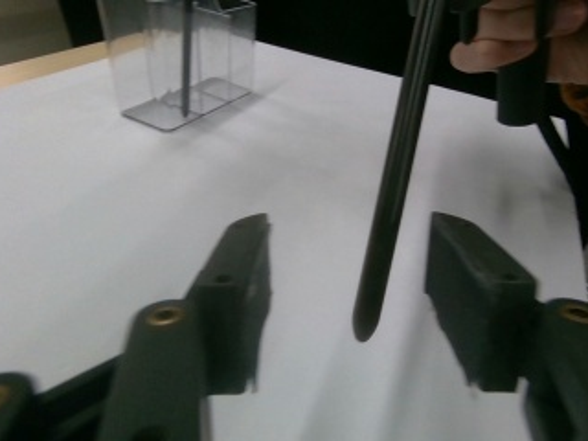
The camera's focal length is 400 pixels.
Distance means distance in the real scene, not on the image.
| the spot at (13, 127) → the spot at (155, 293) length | 0.217m. |
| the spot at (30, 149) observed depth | 0.297m. |
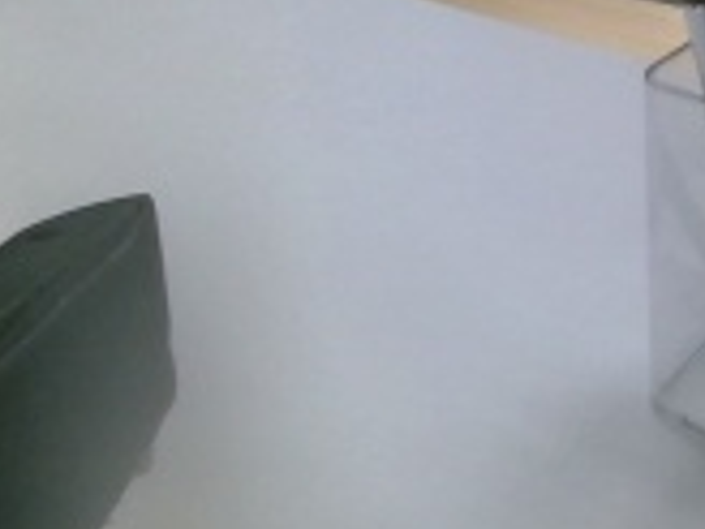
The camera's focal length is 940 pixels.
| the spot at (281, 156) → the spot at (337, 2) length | 0.157m. |
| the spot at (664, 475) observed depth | 0.232m. |
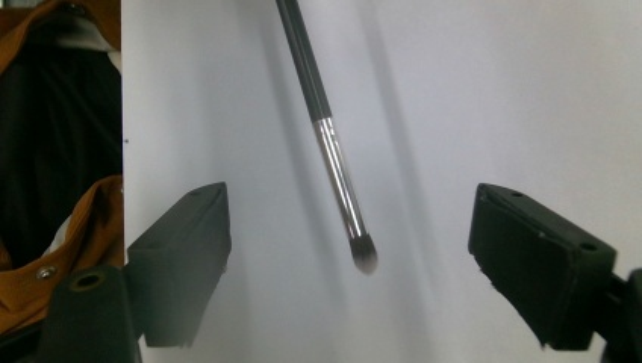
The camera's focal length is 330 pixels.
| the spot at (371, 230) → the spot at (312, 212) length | 0.030m. |
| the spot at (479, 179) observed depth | 0.159m. |
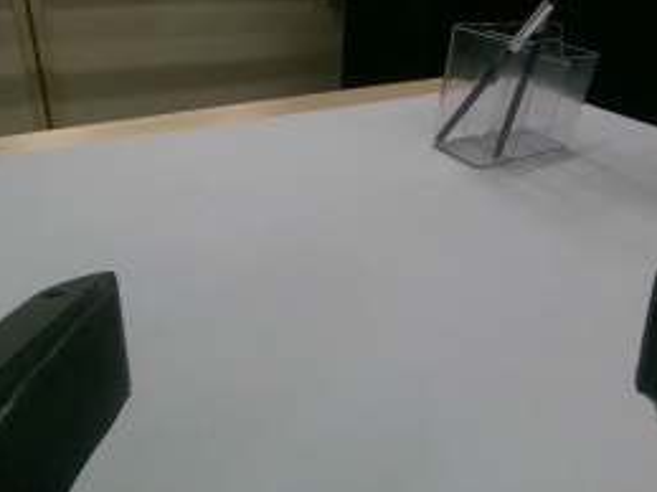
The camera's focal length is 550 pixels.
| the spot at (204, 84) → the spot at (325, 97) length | 1.109m. |
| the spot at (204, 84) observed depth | 1.647m. |
